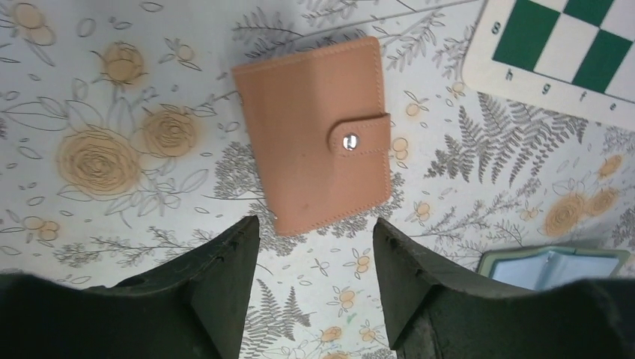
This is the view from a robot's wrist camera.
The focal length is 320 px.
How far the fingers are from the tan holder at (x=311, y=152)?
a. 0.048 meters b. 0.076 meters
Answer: a
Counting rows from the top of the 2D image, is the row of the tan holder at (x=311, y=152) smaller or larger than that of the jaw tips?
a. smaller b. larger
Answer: a
